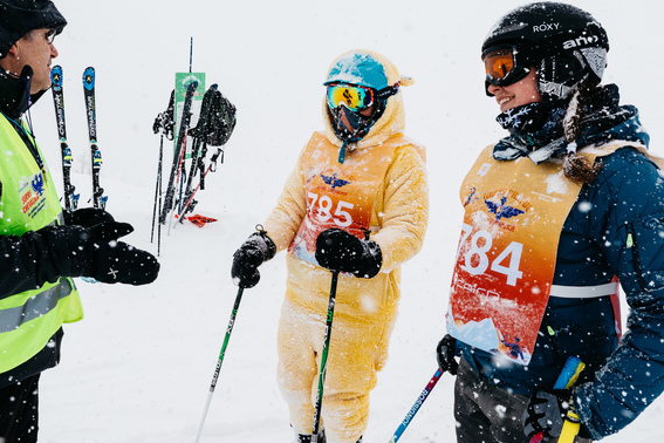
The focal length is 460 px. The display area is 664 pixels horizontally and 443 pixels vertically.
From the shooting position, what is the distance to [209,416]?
329 cm

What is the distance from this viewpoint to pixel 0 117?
1.52 meters

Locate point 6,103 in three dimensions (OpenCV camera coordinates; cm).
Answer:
(-118, -43, 159)

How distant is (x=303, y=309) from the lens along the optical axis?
8.30 ft

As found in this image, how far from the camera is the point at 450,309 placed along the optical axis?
79.5 inches

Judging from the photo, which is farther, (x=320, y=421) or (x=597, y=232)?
(x=320, y=421)

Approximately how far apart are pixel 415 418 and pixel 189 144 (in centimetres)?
616

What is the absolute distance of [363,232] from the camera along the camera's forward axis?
8.00ft

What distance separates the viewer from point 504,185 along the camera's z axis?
1808mm

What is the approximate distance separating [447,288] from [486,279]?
469cm

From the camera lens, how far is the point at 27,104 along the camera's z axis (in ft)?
5.60

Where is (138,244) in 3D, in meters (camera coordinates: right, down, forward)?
(-2.73, 0.32, 6.30)

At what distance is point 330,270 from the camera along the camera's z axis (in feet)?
7.37

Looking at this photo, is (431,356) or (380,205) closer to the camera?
(380,205)

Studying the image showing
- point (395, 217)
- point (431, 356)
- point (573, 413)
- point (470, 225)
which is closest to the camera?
point (573, 413)

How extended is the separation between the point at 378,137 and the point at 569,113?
3.26ft

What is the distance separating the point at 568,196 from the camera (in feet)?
5.22

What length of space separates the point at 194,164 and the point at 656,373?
7336 mm

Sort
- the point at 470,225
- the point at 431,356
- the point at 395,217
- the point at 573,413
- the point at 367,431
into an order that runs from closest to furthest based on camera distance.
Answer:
the point at 573,413 < the point at 470,225 < the point at 395,217 < the point at 367,431 < the point at 431,356

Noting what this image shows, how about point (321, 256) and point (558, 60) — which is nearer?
point (558, 60)

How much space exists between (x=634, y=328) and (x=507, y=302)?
39cm

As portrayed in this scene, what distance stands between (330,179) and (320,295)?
0.63 meters

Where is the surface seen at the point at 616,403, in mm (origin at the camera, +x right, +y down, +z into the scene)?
(824, 530, 1398)
